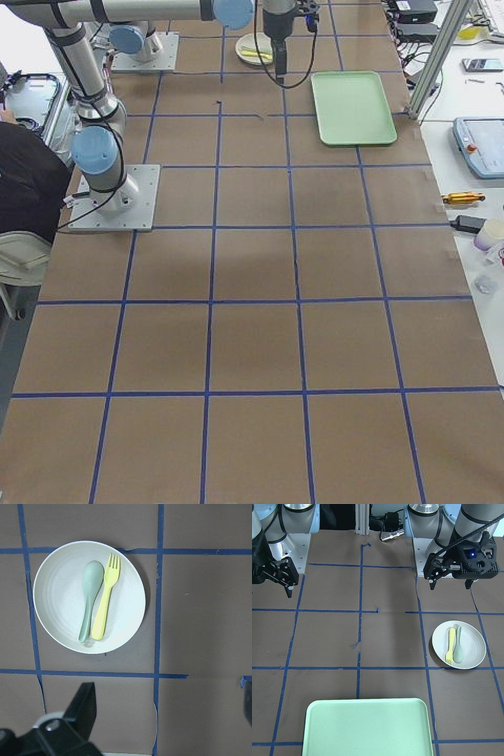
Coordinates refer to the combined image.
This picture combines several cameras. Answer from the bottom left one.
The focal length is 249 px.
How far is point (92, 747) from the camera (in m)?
0.080
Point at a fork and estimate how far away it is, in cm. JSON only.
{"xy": [104, 599], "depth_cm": 45.1}
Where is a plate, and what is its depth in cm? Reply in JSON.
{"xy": [57, 601], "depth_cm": 46.4}
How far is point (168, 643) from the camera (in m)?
0.479
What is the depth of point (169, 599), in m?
0.457
